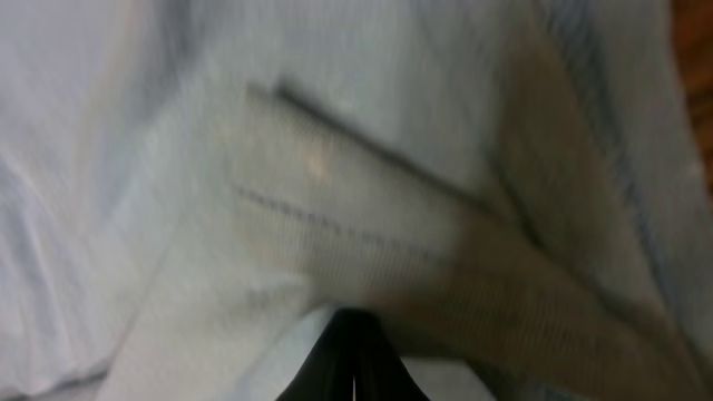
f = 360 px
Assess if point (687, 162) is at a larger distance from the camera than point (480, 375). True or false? false
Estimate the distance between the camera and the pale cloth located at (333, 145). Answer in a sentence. That's 8.2 centimeters.
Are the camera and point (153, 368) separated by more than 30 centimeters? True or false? false
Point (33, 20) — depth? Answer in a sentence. The camera is 9.8 centimeters from point (33, 20).
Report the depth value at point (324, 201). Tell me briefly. Around 8.7 centimeters.
